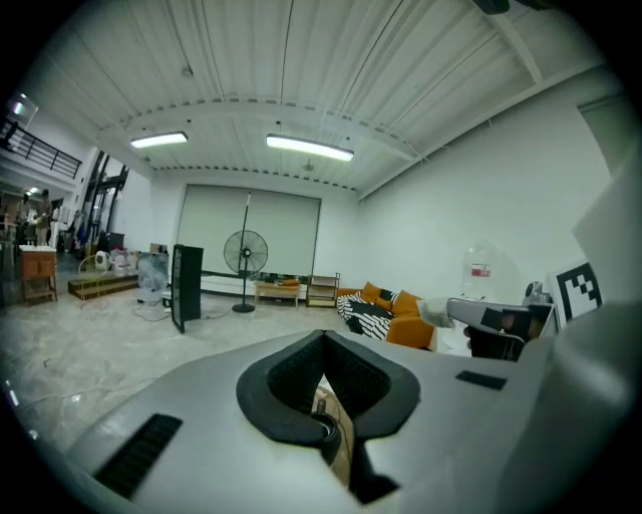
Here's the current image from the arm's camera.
> The surface at (303, 164) — depth?
1: 267 cm 2: 186 cm
1
> Which sits in front relative to the camera, the surface at (255, 157) or the surface at (355, 216)?
1: the surface at (355, 216) 2: the surface at (255, 157)
2
> Give me the range from the camera to the surface at (388, 218).
1: 160 cm 2: 98 cm 3: 426 cm 4: 261 cm
4
> How far from the camera would you say the surface at (285, 165) is?
1: 189 cm 2: 393 cm 3: 272 cm 4: 568 cm
3
> Between the surface at (285, 165) and the surface at (368, 158), what's the distance?
1: 76 cm 2: 161 cm
2
> Which is the closer of the two, the surface at (368, 158) or the surface at (277, 137)?
1: the surface at (277, 137) 2: the surface at (368, 158)
1
> Quick check: how far is the surface at (388, 218) from the surface at (255, 157)?
1: 277 cm 2: 134 cm
1
